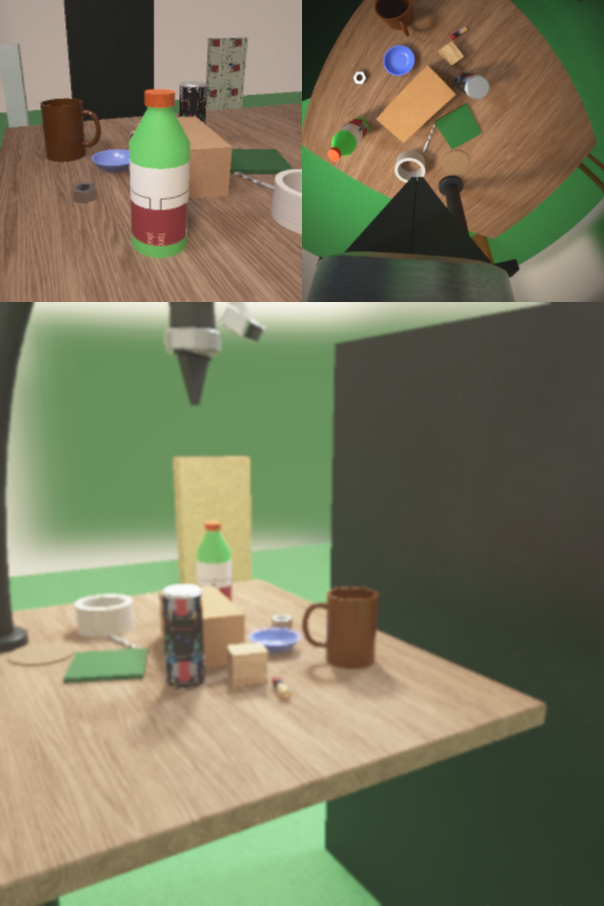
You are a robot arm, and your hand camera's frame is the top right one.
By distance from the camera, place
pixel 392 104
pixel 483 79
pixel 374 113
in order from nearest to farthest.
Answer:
pixel 483 79 → pixel 392 104 → pixel 374 113

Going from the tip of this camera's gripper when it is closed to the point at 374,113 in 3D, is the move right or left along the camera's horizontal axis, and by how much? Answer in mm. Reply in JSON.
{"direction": "left", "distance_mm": 201}

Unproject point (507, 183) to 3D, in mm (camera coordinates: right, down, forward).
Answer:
(225, 132, 642)

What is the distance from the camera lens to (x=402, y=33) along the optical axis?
0.34 m

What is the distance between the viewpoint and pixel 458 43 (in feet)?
1.22

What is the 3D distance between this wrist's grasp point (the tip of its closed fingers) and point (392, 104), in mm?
301

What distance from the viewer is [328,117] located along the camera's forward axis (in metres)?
0.40

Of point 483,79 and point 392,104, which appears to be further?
point 392,104

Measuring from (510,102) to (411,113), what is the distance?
30.4 cm

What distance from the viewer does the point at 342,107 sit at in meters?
0.40

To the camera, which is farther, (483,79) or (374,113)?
(374,113)

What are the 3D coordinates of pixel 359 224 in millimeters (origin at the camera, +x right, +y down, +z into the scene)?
(-1260, 1022, 1849)

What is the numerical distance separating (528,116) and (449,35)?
0.35m

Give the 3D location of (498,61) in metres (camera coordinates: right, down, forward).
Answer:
(0.135, -0.252, 0.410)

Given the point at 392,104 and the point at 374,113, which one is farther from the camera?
the point at 374,113

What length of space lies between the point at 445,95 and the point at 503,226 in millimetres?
757

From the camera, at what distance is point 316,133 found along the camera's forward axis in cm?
41.7

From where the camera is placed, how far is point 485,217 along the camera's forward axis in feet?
2.40

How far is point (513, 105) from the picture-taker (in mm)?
482

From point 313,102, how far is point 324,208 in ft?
6.64

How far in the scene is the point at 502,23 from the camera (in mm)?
354

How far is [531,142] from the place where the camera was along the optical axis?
0.56 m

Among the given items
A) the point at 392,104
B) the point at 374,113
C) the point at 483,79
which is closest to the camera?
the point at 483,79

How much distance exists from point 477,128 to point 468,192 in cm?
27.1

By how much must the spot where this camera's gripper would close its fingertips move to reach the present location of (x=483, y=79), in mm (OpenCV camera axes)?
(86, -162, 196)

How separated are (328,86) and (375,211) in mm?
1759
